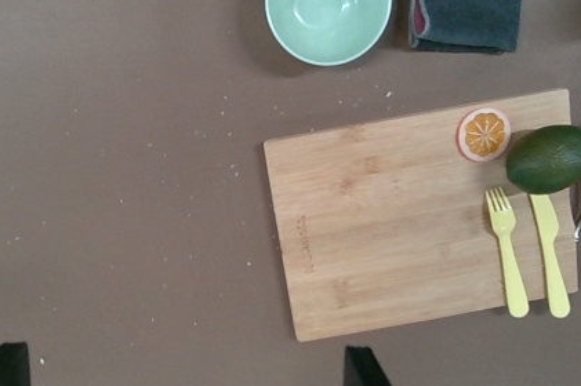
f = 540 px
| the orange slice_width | 58 mm. |
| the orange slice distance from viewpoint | 564 mm. |
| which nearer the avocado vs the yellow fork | The avocado. |
